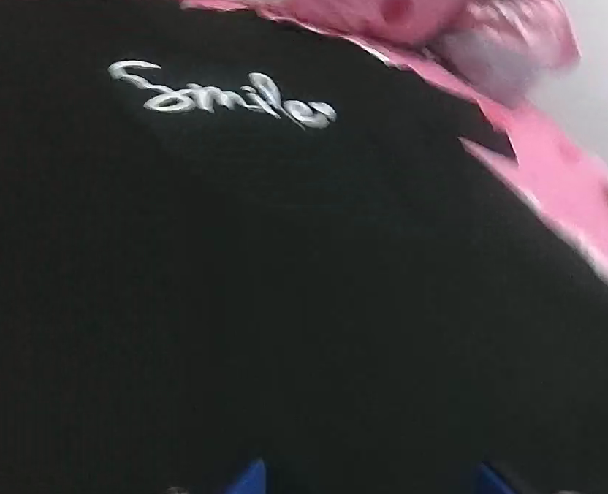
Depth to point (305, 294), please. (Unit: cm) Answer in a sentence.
The range from the camera to point (305, 294) is 22.0 centimetres.
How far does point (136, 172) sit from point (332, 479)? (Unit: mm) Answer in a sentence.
Measured point to point, point (332, 479) and point (136, 172) are 165 millimetres apart.
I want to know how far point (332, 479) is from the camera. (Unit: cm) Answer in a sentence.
The range from the camera to point (332, 479) is 15.6 centimetres.
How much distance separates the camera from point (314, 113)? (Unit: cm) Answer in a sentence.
Point (314, 113) lies at roughly 38.5 centimetres from the camera.
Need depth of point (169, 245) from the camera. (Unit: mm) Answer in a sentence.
The depth of point (169, 245) is 212 millimetres.
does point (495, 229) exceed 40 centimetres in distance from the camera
no
